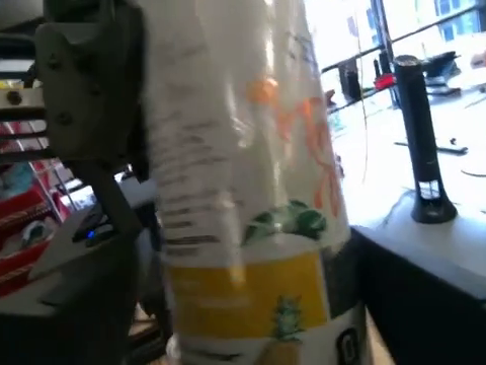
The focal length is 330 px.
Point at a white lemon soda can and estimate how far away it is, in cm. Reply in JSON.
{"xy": [259, 258], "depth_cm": 7.4}
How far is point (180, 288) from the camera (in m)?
0.08
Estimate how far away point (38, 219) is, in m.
2.19
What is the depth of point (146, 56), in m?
0.09
